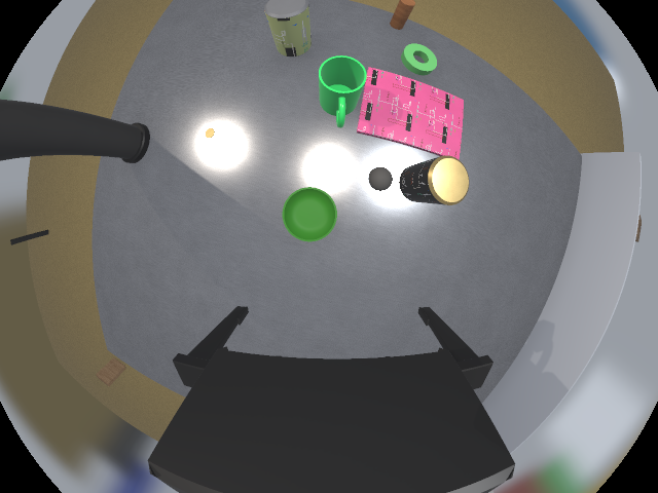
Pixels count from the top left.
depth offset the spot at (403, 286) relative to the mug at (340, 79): 4.2 in
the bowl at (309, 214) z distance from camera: 14.8 in
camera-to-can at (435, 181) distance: 9.9 in
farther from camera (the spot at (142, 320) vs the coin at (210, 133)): The spot at (142, 320)
